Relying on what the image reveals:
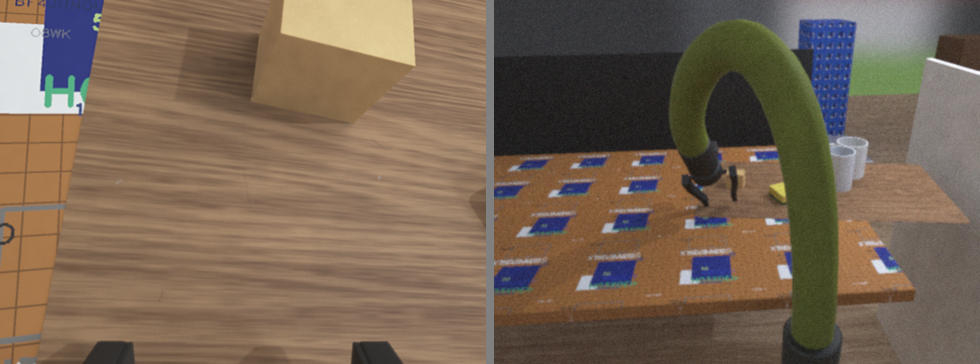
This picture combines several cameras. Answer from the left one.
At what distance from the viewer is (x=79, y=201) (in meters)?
0.128

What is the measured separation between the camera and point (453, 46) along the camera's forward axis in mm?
189

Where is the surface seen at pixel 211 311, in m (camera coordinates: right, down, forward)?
(-0.011, 0.046, 0.125)

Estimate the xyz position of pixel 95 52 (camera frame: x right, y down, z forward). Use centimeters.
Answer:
(-6.0, -5.3, 14.6)

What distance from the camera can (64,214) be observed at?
0.125 metres

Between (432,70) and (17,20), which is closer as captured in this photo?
(17,20)

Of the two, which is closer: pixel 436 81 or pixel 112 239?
pixel 112 239

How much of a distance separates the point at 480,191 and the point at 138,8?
0.174 meters

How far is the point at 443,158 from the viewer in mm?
166

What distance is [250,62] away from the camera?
160 millimetres

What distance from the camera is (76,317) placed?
0.116 metres

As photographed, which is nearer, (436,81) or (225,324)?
(225,324)

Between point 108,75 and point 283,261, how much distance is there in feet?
0.333

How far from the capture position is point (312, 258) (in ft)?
0.454

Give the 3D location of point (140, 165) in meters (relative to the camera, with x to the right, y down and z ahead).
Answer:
(-0.039, -0.006, 0.136)

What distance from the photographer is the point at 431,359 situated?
0.136 m

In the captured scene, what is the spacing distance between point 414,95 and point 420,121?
13 mm

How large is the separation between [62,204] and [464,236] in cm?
16.3

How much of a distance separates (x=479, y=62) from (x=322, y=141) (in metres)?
0.107

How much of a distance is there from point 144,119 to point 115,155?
1.9 centimetres

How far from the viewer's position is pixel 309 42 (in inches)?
4.58
